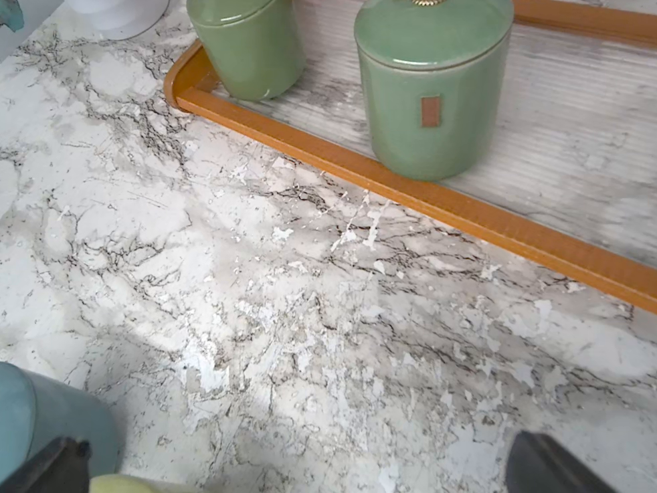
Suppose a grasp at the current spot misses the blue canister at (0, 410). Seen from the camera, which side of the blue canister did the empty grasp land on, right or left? right
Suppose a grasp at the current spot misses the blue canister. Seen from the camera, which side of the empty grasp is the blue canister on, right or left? left
